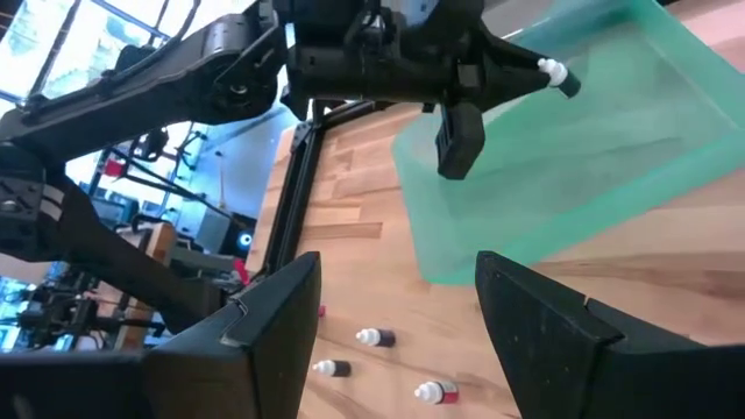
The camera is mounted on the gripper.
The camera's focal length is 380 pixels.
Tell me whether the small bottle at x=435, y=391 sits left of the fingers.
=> no
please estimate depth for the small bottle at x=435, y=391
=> Estimated at 33.7 centimetres.
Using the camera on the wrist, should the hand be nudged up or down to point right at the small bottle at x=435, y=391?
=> Move down in the image.
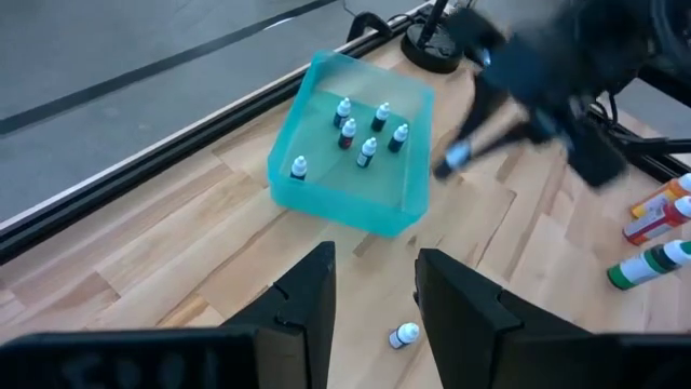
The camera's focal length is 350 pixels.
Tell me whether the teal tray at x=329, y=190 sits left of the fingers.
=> yes
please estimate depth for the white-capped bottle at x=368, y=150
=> Estimated at 43.1 centimetres.
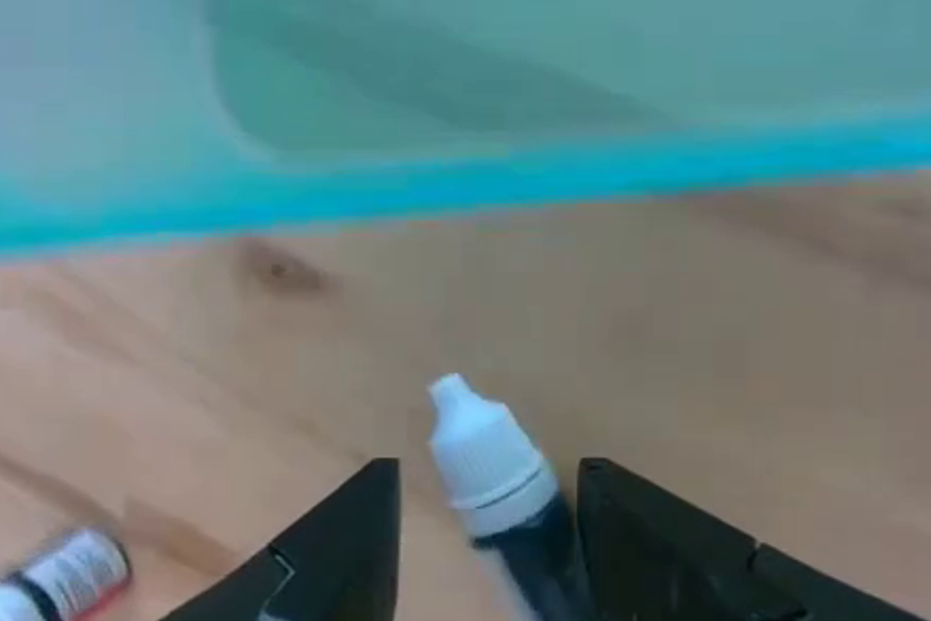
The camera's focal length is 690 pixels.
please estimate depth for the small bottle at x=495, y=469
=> Estimated at 11.8 centimetres.
